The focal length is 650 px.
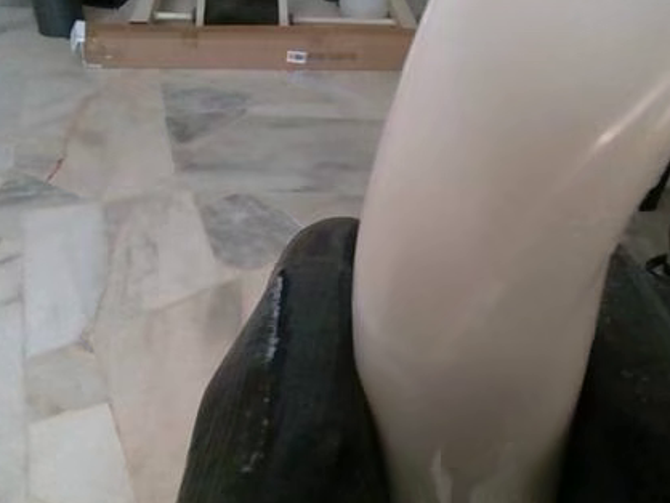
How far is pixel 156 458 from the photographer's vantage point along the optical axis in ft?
2.783

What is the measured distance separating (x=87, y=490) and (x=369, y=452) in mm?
863

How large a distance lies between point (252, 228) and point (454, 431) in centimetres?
114.1

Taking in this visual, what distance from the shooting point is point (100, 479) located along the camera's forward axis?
0.827 meters

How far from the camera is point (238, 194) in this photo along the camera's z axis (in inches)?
49.57

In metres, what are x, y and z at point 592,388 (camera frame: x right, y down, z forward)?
(0.025, 0.013, 0.061)

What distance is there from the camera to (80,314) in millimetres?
1019

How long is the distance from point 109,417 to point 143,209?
446 millimetres

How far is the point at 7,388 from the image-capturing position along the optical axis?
0.916 metres

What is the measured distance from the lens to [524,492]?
0.065 m

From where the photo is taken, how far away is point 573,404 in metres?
0.061

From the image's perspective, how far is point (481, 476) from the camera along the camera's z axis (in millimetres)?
63

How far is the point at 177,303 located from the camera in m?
1.043

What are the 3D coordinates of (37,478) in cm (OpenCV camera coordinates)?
(-37.1, 28.3, 82.5)

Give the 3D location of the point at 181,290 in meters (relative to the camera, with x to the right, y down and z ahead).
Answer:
(-0.247, 0.063, 1.065)
